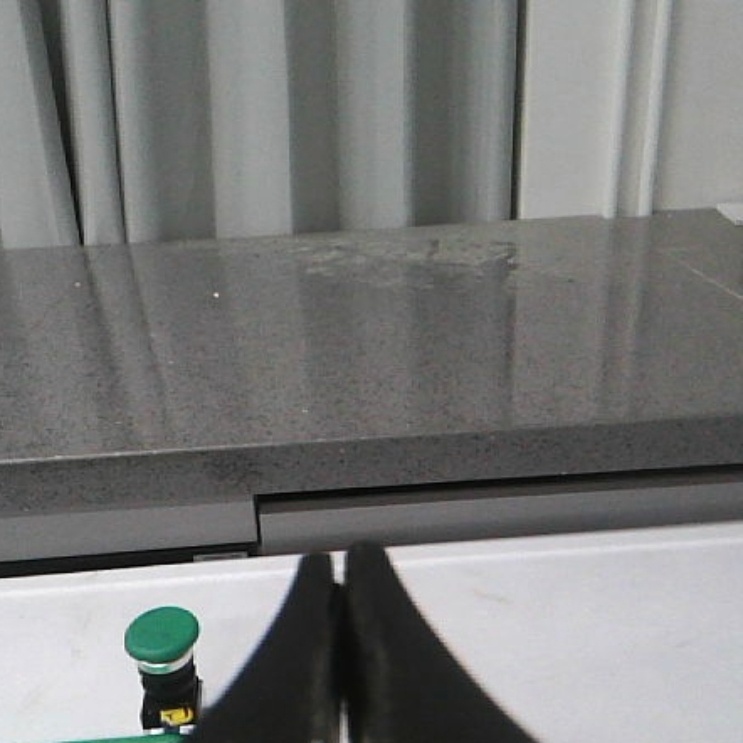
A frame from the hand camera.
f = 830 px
Query: For a 6 cm opening, is the green button narrow enough? Reply YES or NO.
Result: YES
Query: Which object, the grey speckled ledge or the green button, has more distance to the camera?
Result: grey speckled ledge
